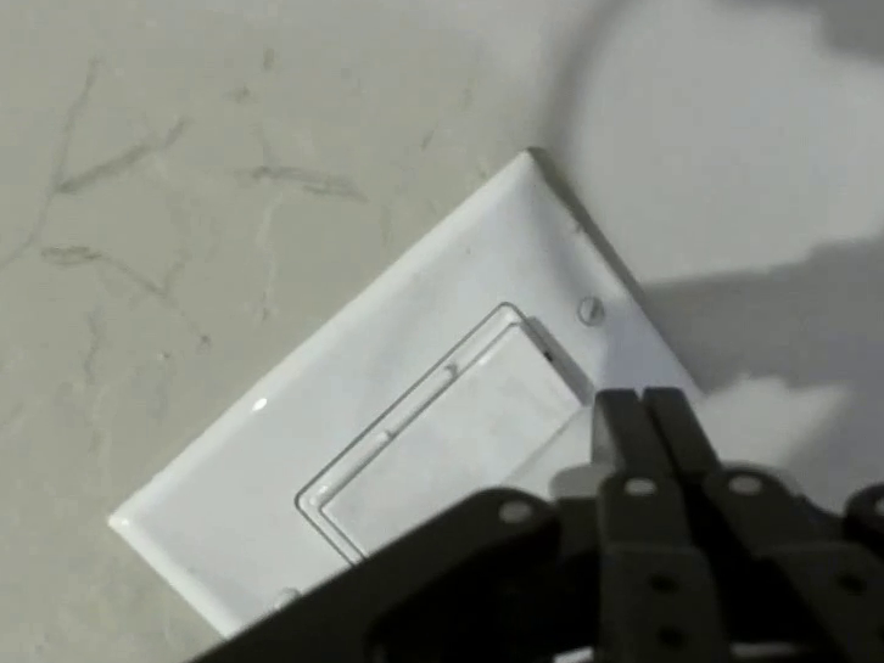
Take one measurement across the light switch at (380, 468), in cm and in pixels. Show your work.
Actual size ≈ 13.1 cm
Edge pixels: (205, 618), (617, 267)
Size in pixels = √((617 - 205)² + (618 - 267)²) = 541 px
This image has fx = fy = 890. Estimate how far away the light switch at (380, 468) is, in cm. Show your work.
Depth = focal length × actual size / size in pixels = 890 × 13.1 / 541 = 21.6 cm
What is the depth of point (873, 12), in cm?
25.9
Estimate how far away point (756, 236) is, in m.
0.249
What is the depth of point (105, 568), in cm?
18.7
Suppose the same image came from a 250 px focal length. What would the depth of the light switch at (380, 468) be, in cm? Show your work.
Depth = focal length × actual size / size in pixels = 250 × 13.1 / 541 = 6.1 cm
